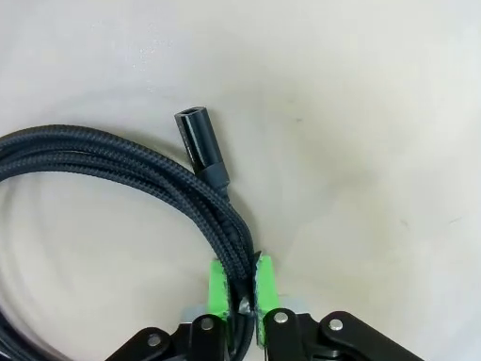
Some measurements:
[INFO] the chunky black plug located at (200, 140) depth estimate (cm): 12.9
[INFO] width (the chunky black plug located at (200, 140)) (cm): 1.2
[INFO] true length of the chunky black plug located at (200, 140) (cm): 3.4
